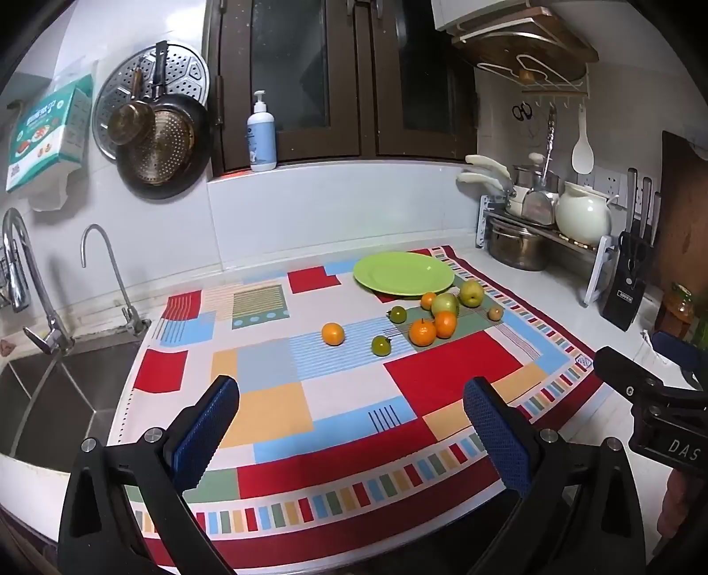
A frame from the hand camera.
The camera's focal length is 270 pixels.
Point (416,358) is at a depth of 37 centimeters.
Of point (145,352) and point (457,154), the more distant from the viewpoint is point (457,154).
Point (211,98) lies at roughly 43 centimeters from the camera.
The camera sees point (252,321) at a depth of 47 centimeters.
